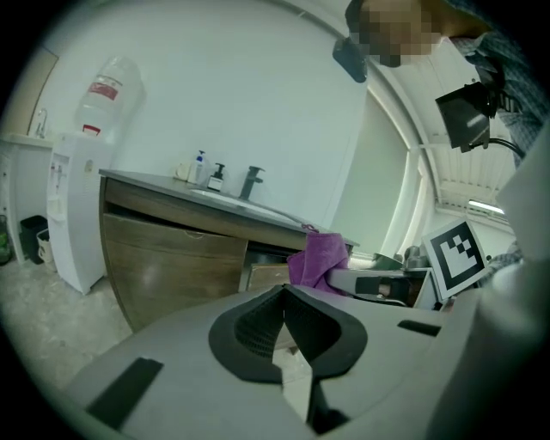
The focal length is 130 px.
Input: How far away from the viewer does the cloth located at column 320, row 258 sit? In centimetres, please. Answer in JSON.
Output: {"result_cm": 16.9}
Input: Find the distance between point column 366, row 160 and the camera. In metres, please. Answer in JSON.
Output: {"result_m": 1.194}
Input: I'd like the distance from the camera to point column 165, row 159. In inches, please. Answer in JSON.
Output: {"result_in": 20.5}
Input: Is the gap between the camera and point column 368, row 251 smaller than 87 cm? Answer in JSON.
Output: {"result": false}
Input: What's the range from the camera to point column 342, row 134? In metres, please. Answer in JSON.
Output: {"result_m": 0.857}
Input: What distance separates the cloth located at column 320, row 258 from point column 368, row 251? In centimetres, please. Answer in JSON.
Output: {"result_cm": 195.7}
